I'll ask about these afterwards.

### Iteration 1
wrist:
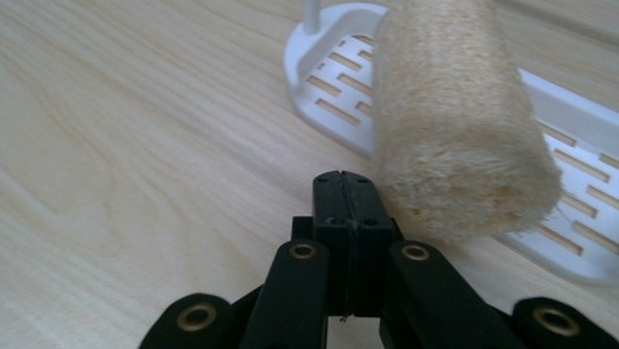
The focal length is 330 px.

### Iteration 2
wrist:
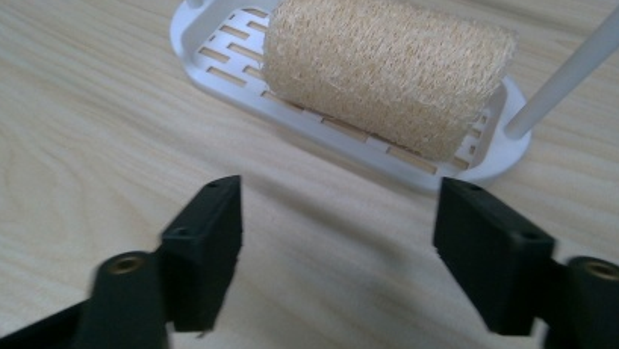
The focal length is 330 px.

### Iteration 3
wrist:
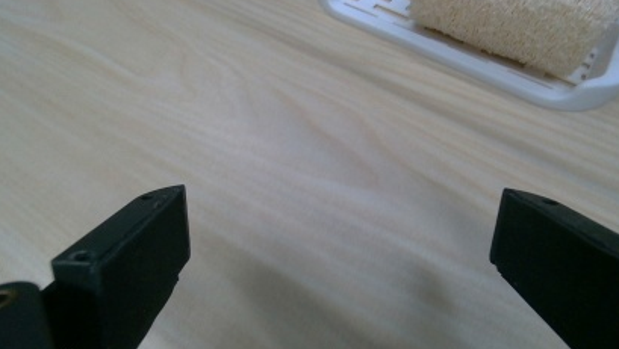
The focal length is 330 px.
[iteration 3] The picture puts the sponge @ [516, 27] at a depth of 140 millimeters.
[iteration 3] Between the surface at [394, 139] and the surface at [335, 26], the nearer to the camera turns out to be the surface at [394, 139].
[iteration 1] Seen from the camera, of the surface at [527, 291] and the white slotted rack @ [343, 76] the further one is the white slotted rack @ [343, 76].
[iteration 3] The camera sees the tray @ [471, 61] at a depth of 162 millimeters.
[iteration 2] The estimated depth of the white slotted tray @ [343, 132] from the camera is 145 millimeters.
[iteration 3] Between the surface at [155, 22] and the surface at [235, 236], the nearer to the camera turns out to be the surface at [235, 236].
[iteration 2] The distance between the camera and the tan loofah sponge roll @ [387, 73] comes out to 109 millimeters.
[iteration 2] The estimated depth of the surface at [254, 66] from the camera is 162 millimeters.
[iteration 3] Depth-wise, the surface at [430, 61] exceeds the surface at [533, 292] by 91 millimeters.
